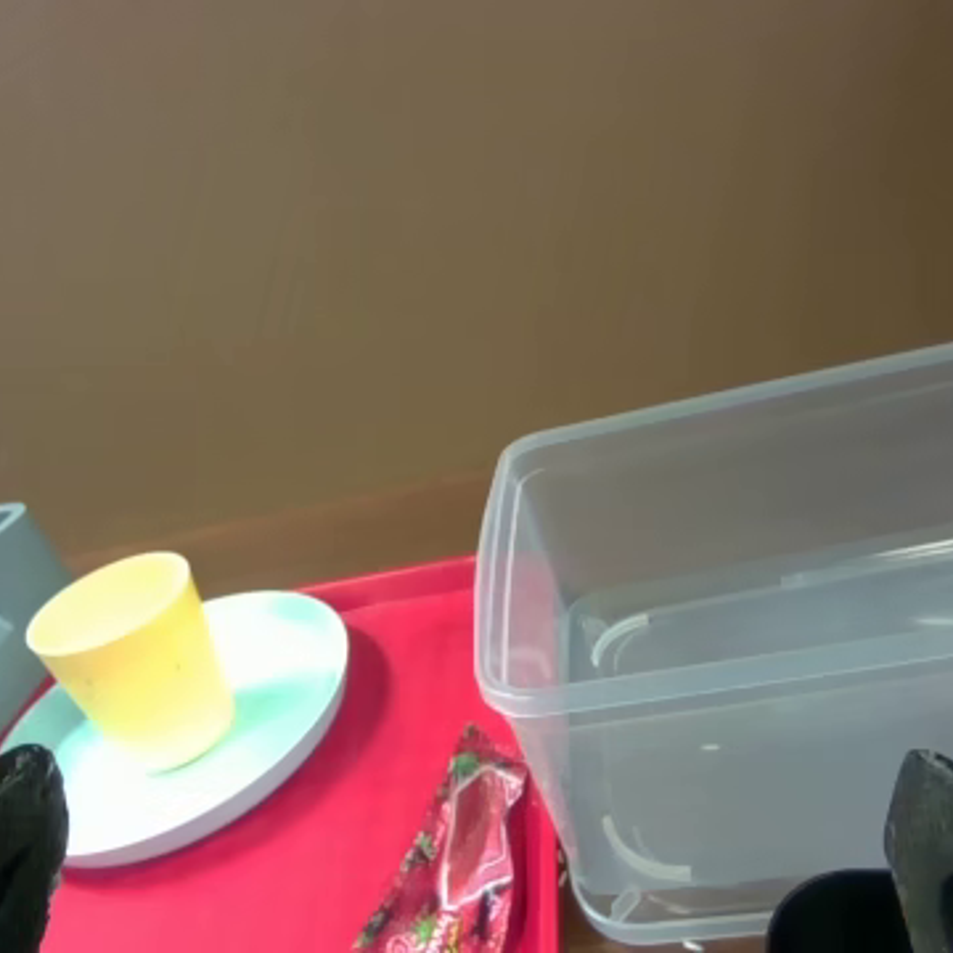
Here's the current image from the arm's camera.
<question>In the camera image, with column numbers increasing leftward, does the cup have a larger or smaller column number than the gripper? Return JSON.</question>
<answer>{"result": "larger"}</answer>
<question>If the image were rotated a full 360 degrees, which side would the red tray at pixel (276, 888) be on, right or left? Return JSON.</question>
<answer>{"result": "left"}</answer>
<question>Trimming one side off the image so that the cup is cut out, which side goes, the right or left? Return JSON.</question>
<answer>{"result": "left"}</answer>
